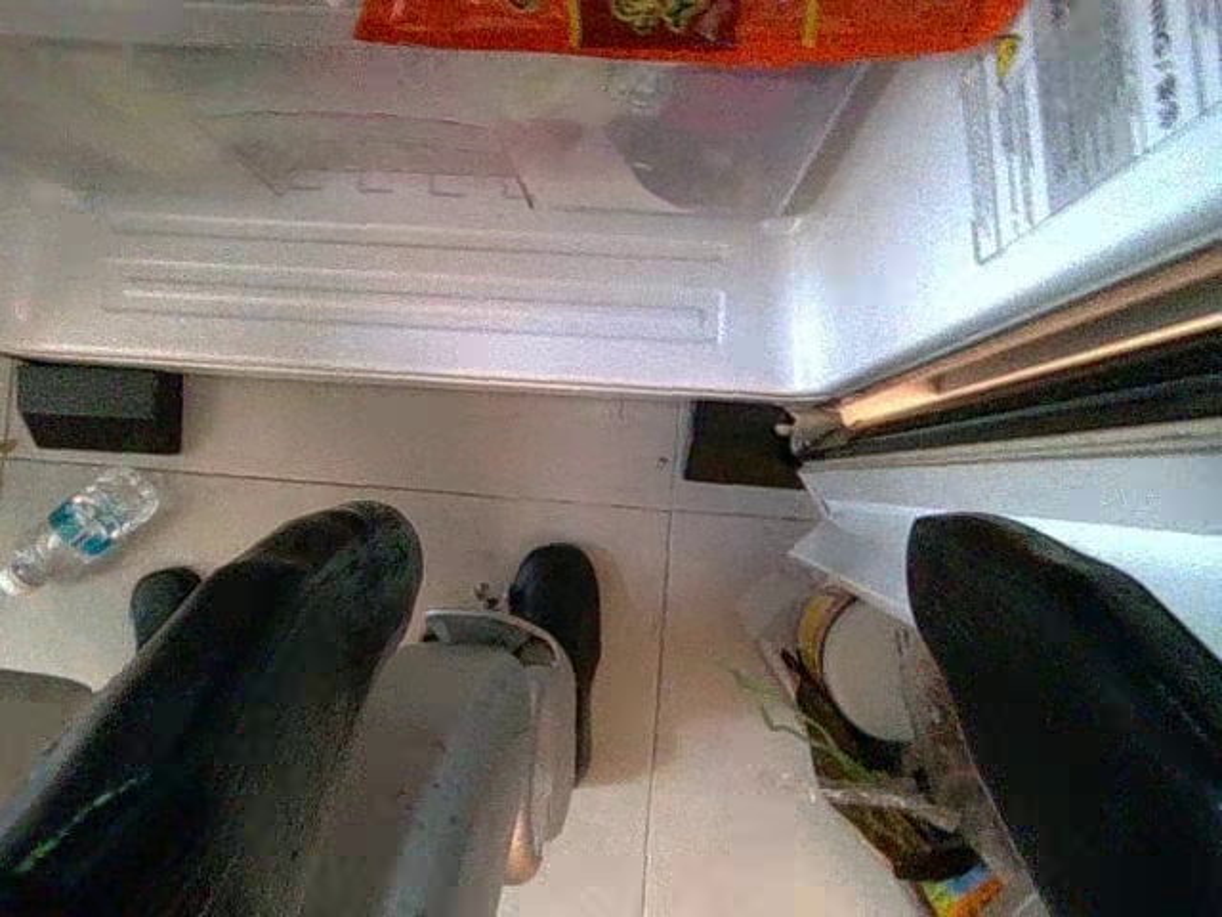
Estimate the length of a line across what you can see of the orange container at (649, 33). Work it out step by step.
Actual size: about 20.5 cm
Edges: (358, 33), (995, 33)
Size in pixels = 995 - 358 = 637 px
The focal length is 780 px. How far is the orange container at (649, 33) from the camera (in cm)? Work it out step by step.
Distance = focal length * actual size / size in pixels = 780 * 20.5 / 637 = 25.1 cm
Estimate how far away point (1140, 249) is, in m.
0.188
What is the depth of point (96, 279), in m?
0.602
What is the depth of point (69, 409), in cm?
64.4
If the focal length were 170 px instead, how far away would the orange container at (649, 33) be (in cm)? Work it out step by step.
Distance = focal length * actual size / size in pixels = 170 * 20.5 / 637 = 5.5 cm
